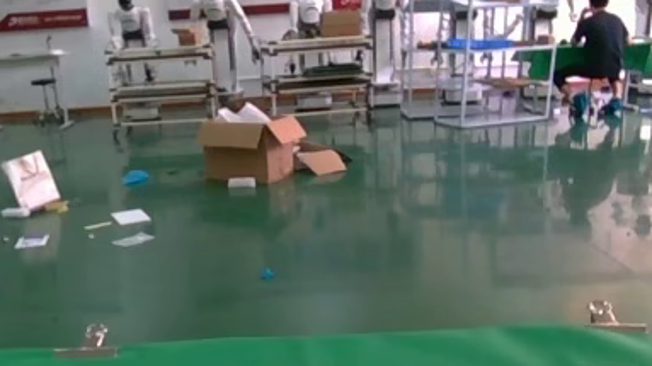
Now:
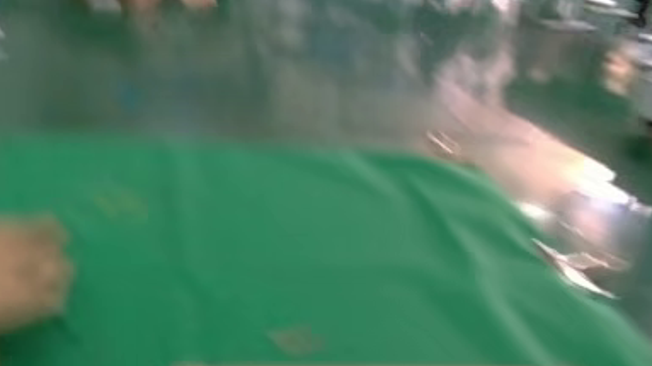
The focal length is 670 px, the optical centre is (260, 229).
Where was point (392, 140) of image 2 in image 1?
[547, 291]
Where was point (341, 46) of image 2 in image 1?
[479, 198]
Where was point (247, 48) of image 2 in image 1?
[383, 211]
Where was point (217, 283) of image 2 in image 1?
out of view
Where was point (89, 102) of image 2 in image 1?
[232, 280]
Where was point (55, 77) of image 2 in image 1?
[200, 258]
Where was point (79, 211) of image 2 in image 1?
out of view
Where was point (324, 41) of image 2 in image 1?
[461, 195]
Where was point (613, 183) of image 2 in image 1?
out of view
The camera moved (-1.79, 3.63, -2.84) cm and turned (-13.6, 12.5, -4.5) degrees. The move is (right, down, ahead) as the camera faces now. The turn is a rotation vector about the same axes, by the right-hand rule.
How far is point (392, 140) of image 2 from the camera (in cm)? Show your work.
In image 1: (547, 291)
Lens distortion: small
With the camera's turn undone = (547, 291) rotated by (13.6, -12.5, 4.5) degrees = (387, 147)
Shift in y = 147 − 140 = 7 px, too small to triangulate
Depth ≈ 300.1 cm
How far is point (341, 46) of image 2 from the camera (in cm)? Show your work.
In image 1: (479, 198)
Lens distortion: small
With the camera's turn undone = (479, 198) rotated by (13.6, -12.5, 4.5) degrees = (338, 50)
Shift in y = 50 − 46 = 4 px, too small to triangulate
Depth ≈ 411.6 cm
